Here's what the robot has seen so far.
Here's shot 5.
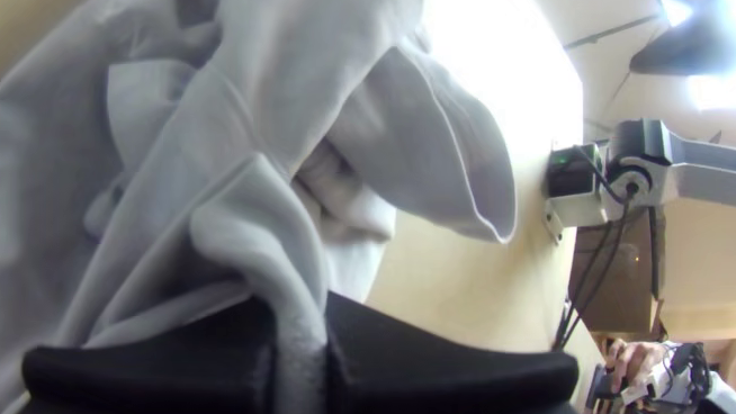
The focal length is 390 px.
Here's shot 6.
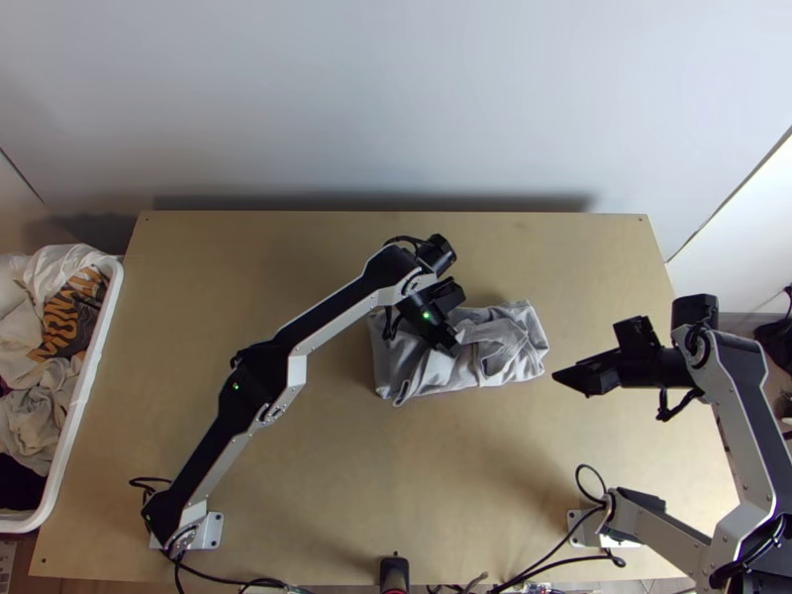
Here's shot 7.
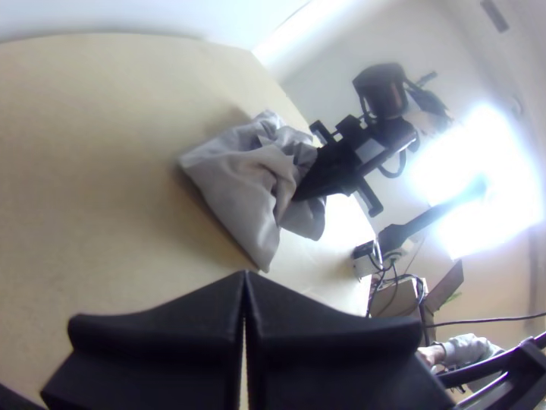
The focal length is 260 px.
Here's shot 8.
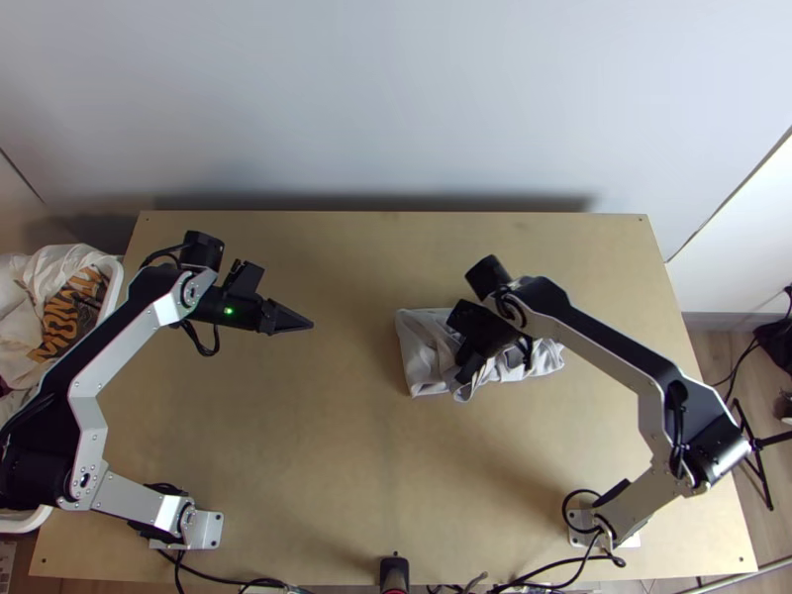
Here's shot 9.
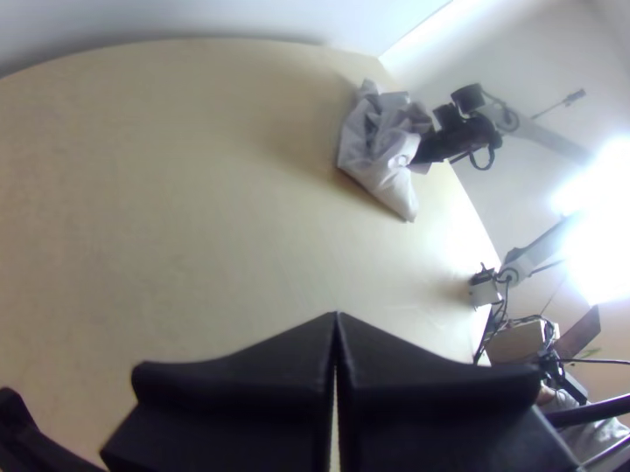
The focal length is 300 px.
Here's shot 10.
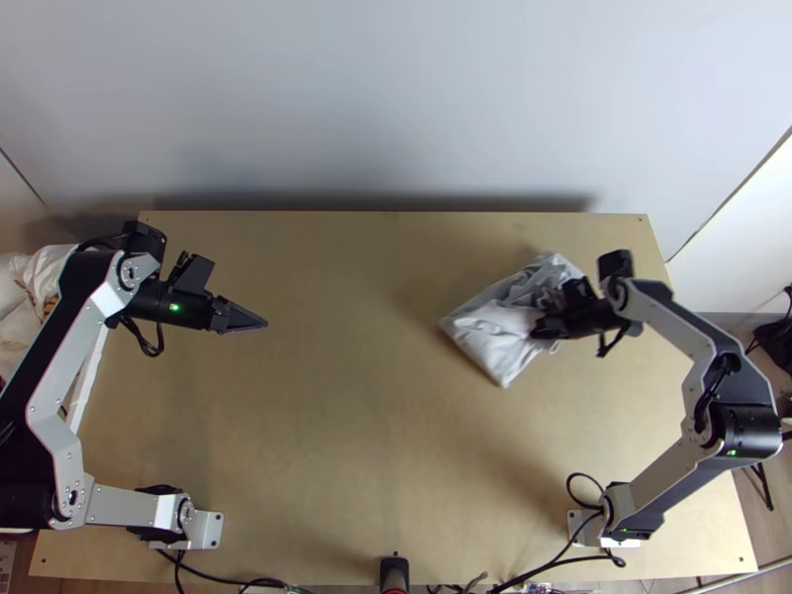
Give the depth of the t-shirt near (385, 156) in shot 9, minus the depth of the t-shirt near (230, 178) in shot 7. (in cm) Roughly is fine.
16 centimeters
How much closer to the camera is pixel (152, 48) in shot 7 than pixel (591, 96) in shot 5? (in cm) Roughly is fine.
113 centimeters
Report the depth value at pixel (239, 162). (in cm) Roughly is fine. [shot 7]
about 32 centimeters
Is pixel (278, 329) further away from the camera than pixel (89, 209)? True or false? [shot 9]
true
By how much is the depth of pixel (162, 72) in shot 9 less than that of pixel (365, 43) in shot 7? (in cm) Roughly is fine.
103 centimeters
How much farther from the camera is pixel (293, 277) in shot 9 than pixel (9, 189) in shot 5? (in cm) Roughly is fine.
25 centimeters
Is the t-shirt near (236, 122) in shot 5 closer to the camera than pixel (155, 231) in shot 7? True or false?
true
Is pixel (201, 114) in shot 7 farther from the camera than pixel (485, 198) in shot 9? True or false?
false
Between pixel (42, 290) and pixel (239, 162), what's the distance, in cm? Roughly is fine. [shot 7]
about 26 centimeters
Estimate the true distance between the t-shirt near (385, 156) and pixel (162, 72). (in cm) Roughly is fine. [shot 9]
about 36 centimeters
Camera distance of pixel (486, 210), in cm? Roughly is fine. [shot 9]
about 144 centimeters
